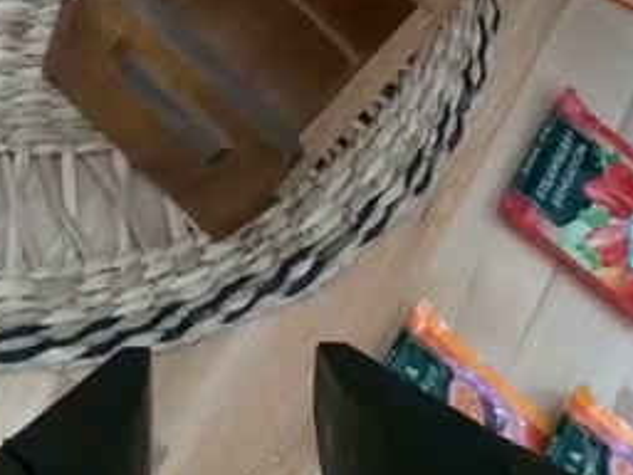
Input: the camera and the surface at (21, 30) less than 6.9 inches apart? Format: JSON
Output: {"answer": false}
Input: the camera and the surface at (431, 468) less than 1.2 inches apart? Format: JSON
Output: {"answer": false}
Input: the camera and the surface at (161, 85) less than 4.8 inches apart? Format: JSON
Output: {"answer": false}
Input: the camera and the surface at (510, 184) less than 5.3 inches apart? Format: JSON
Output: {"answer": false}
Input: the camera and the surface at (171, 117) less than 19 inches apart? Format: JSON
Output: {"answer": true}
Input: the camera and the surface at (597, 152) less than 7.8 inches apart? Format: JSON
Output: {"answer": false}
